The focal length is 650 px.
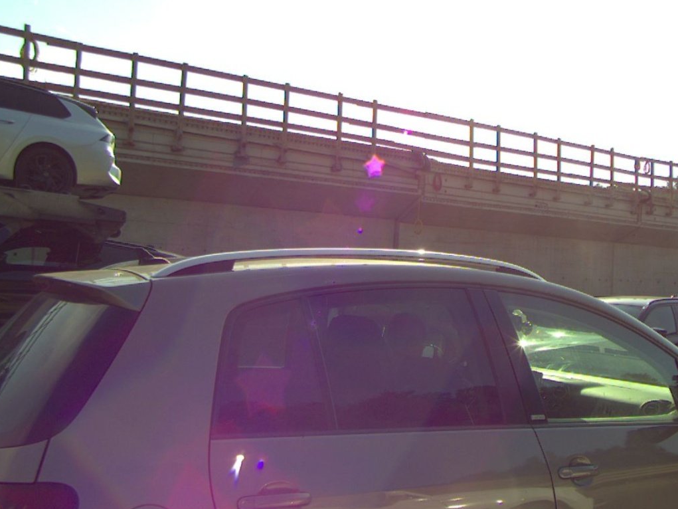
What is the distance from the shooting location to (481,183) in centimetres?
2031

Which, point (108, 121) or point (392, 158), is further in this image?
point (392, 158)

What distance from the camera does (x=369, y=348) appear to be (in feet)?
6.13

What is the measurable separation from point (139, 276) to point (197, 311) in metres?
0.19

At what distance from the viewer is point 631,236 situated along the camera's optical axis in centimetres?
2552

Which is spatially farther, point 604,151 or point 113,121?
point 604,151

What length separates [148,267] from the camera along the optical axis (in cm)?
165

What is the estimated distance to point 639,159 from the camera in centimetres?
2456

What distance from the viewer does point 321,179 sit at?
56.7 ft

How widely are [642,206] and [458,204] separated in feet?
28.8

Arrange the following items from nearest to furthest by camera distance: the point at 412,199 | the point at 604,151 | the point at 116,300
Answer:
the point at 116,300 → the point at 412,199 → the point at 604,151

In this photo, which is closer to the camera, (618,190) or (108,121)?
(108,121)

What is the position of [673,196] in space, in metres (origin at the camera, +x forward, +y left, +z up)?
(25.47, -12.81, 2.10)

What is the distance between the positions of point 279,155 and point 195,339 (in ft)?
49.7

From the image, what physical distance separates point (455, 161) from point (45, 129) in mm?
13890

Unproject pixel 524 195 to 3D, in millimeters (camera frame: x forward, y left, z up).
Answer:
(21268, -5952, 1819)

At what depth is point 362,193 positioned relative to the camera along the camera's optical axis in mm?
18411

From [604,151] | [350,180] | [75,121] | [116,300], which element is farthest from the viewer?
[604,151]

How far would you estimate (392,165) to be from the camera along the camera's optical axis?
18.5 m

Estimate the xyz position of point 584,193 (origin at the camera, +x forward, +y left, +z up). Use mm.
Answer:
(22541, -8365, 1991)

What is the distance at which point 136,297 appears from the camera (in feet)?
5.37

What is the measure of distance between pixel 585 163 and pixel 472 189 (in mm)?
5175

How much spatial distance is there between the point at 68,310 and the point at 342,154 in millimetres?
16381
